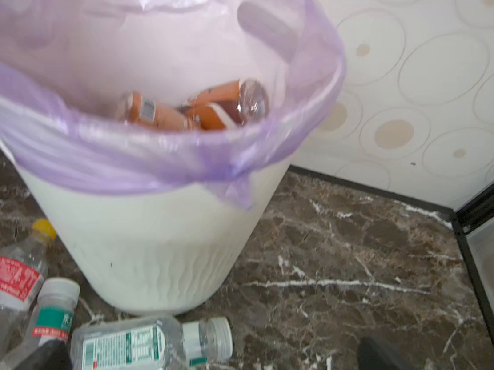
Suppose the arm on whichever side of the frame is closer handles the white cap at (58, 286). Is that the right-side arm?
No.
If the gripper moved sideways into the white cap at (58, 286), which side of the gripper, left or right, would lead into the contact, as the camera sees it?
Left.
